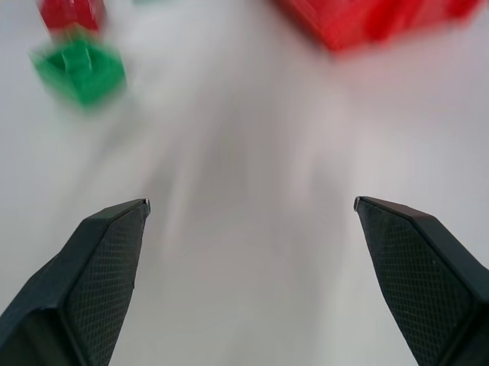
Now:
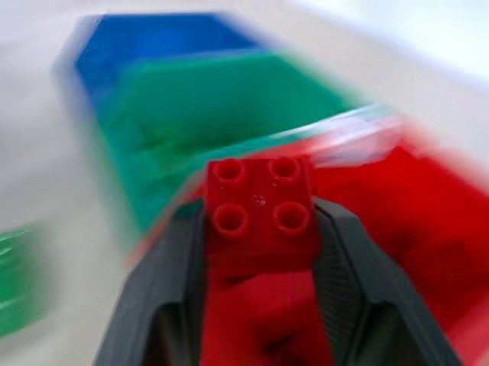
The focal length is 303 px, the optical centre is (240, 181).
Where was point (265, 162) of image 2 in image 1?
out of view
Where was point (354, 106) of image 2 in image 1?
out of view
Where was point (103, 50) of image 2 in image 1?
out of view
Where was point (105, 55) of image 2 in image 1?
out of view
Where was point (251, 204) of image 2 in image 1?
out of view
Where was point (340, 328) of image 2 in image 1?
on the gripper
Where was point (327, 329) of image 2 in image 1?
on the gripper
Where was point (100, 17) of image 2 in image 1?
out of view
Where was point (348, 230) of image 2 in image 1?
on the gripper
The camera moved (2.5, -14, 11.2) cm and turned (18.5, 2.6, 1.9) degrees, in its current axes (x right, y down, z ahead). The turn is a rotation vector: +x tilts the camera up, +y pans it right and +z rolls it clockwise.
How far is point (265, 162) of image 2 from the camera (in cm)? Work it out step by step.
In image 1: out of view, so can't triangulate
Estimated depth ≈ 9.5 cm
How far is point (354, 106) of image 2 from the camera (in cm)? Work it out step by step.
In image 1: out of view, so can't triangulate
Estimated depth ≈ 21.5 cm
